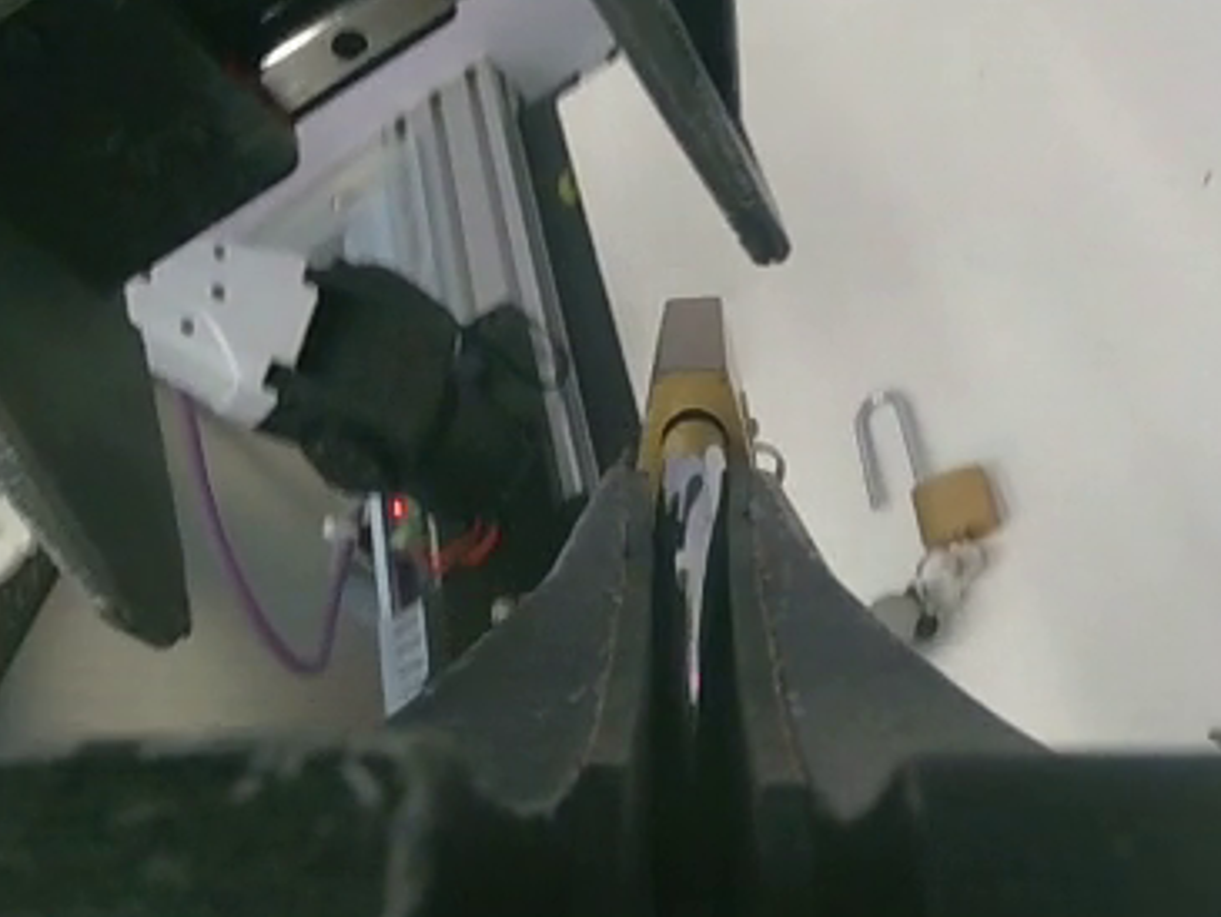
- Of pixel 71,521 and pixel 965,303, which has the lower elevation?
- It's pixel 965,303.
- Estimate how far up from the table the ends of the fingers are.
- I'd estimate 335 millimetres.
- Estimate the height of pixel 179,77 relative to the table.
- It's 364 millimetres up.
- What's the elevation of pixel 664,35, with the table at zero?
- Its height is 353 millimetres.
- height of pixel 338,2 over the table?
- Its height is 352 millimetres.
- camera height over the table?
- It's 450 millimetres up.
